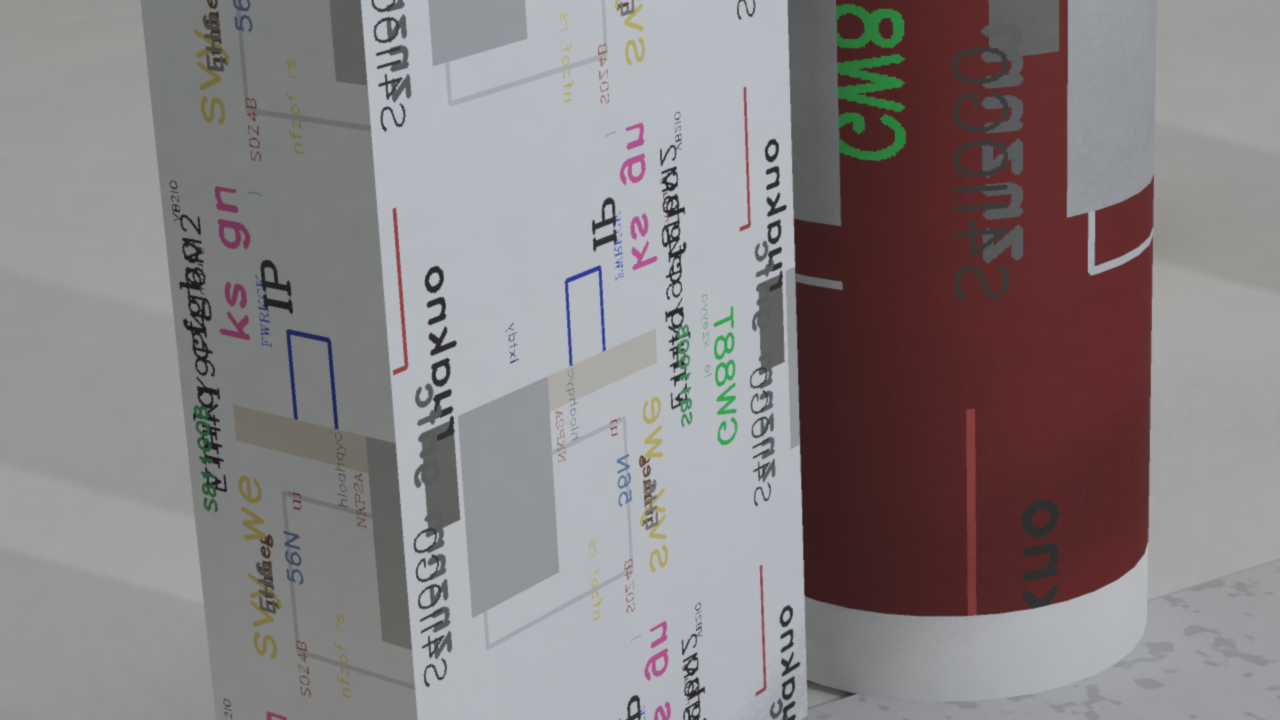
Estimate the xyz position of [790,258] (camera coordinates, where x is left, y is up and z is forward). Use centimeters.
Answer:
(-2.2, 1.5, 38.8)

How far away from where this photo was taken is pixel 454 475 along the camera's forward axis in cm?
33.6

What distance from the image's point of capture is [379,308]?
0.32 m

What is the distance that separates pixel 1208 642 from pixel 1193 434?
0.10 meters

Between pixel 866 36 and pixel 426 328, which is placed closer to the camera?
pixel 426 328

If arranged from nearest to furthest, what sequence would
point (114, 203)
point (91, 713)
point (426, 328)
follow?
point (426, 328), point (91, 713), point (114, 203)

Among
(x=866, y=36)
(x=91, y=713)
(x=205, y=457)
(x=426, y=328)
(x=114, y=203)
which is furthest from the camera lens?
(x=114, y=203)

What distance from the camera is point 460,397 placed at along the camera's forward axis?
334mm

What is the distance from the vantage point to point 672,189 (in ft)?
1.19

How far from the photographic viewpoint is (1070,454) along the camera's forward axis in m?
0.43

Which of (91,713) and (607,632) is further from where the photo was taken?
(91,713)

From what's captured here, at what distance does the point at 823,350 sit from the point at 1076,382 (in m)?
0.04

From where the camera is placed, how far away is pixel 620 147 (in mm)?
352

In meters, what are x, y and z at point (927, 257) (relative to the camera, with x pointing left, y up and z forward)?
(-0.044, 0.016, 0.412)

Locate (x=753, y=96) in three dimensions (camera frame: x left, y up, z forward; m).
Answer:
(-0.016, 0.037, 0.375)

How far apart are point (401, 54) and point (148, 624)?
0.20 m

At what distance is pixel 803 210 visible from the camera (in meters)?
0.42

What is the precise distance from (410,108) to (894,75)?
0.11 m

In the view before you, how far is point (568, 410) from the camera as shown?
0.35 metres

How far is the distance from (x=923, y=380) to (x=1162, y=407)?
16.3cm

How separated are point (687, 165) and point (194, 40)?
72 mm

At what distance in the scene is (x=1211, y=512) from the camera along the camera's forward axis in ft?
1.67
